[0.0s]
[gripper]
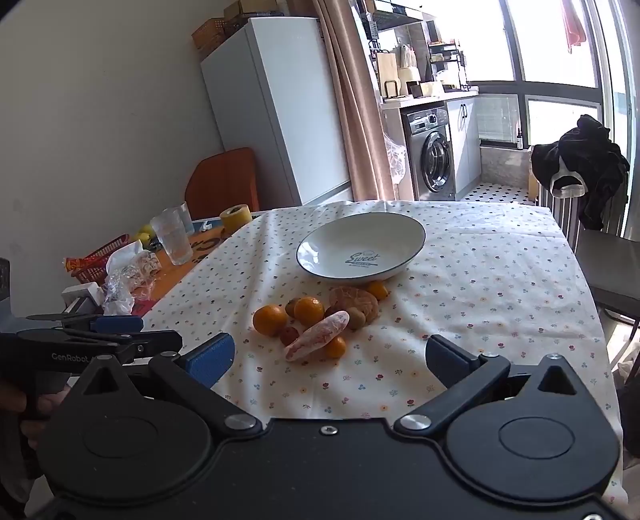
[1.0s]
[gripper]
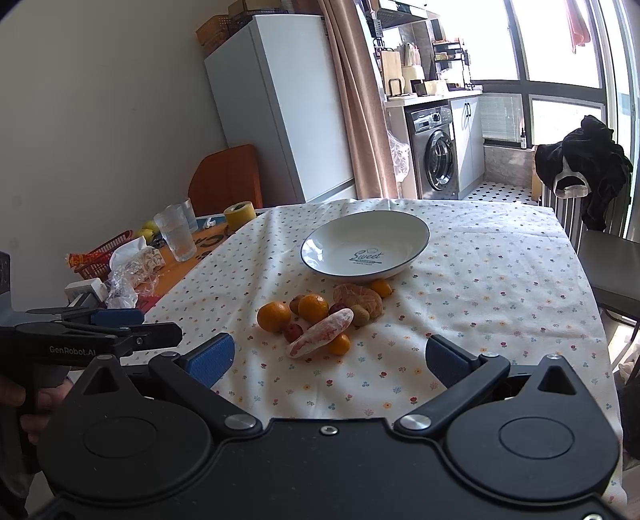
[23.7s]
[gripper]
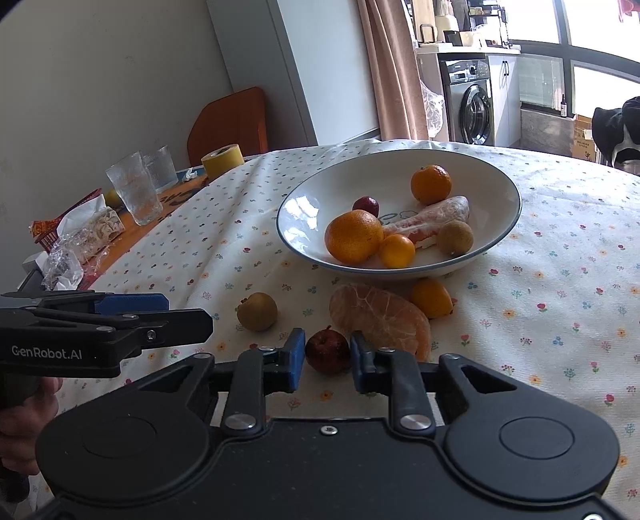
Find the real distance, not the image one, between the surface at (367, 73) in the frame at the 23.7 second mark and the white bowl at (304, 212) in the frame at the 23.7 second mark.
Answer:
103.5 centimetres
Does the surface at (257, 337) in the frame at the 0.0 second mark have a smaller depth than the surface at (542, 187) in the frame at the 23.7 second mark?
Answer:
nope
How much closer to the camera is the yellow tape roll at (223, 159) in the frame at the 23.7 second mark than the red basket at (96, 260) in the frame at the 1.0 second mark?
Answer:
14.0 centimetres
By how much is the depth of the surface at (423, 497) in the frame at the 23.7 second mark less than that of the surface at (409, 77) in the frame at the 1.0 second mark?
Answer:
183.1 centimetres
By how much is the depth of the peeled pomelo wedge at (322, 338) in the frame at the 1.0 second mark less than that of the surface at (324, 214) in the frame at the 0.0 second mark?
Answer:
39.3 centimetres
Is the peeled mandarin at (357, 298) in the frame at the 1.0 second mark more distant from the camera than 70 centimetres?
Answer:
nope
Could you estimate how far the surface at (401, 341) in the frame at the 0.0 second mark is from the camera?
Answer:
31.8 centimetres
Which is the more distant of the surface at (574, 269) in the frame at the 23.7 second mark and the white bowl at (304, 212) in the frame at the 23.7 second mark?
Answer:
the white bowl at (304, 212) in the frame at the 23.7 second mark
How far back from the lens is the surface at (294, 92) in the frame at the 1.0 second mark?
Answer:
108.5 centimetres
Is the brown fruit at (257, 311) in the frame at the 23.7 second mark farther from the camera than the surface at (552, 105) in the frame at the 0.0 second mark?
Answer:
nope
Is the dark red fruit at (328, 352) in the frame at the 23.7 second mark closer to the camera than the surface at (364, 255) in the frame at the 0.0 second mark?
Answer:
yep
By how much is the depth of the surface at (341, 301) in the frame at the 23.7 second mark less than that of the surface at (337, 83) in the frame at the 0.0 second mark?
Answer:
101.9 centimetres
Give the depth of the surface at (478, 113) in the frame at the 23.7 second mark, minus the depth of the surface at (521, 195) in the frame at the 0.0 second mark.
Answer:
-68.0 centimetres
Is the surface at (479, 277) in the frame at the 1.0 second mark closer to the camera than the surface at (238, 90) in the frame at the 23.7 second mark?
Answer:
yep
